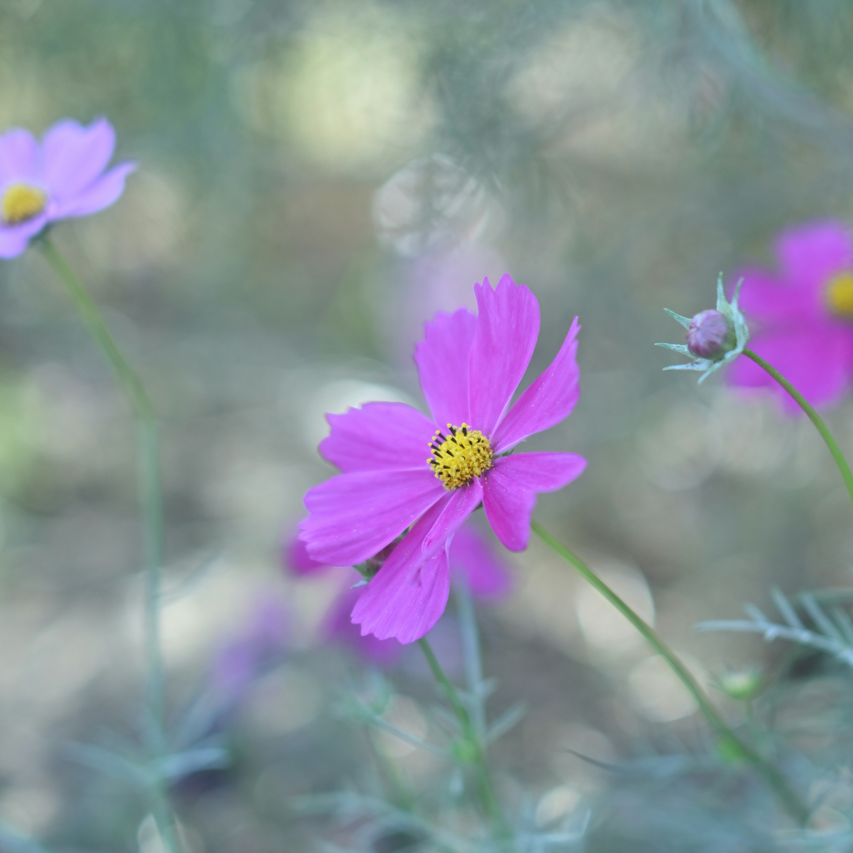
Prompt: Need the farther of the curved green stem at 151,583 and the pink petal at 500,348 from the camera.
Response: The curved green stem is farther.

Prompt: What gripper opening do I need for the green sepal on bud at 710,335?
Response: Something like 2.0 centimeters.

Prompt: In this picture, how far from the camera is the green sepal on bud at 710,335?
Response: About 26.3 centimeters.

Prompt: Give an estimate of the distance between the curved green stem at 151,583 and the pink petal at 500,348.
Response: 12.0 centimeters

